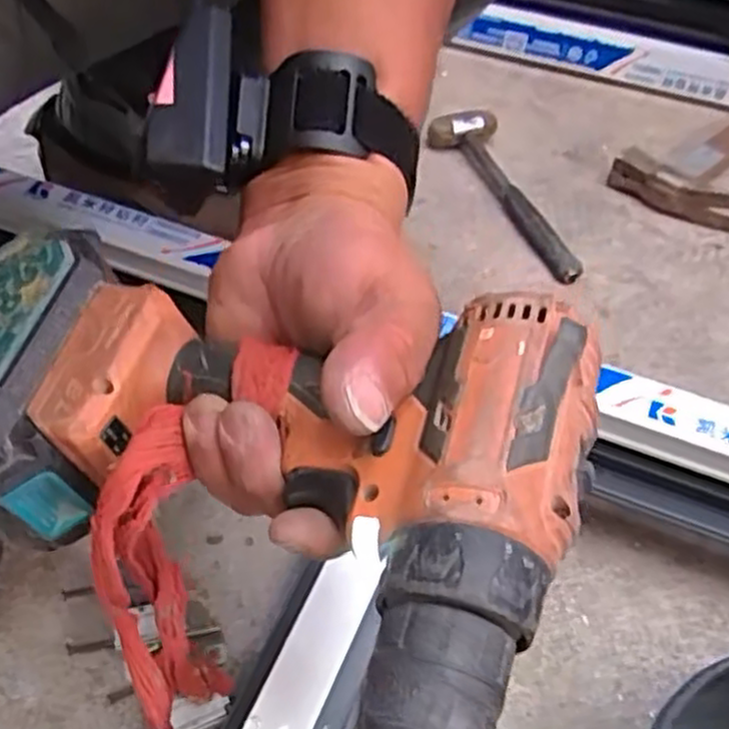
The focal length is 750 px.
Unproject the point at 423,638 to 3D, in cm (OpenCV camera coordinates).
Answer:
(1.5, 7.1, 18.5)

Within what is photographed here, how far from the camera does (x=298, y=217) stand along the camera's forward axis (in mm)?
287

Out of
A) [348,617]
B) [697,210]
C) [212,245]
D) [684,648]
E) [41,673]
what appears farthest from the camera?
[697,210]

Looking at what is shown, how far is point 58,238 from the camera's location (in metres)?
0.31

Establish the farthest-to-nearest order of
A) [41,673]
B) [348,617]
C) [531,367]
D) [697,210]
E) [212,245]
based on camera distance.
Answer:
[697,210] > [212,245] > [41,673] > [348,617] > [531,367]

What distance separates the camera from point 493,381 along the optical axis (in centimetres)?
22.5

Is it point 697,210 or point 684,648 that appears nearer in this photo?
point 684,648

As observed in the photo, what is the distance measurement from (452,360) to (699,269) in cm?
58.8

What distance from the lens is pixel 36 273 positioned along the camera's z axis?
0.30 metres

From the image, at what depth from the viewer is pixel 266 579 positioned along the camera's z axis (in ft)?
1.58

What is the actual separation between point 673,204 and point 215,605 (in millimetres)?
589

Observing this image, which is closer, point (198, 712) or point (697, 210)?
point (198, 712)

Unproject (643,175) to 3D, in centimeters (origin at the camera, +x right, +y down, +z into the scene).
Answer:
(26.4, -16.7, 81.4)

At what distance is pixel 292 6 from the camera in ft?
1.04

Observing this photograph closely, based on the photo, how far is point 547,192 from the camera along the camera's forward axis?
80.8 centimetres

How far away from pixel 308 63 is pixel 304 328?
97 mm

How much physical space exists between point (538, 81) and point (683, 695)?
32.14 inches

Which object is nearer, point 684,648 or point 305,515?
point 305,515

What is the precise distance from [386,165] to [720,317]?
0.51 metres

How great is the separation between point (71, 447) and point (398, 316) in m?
0.12

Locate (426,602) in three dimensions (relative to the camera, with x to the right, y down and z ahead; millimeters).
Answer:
(16, 63, 190)

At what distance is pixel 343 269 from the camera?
0.26 meters

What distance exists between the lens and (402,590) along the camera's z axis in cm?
19.5
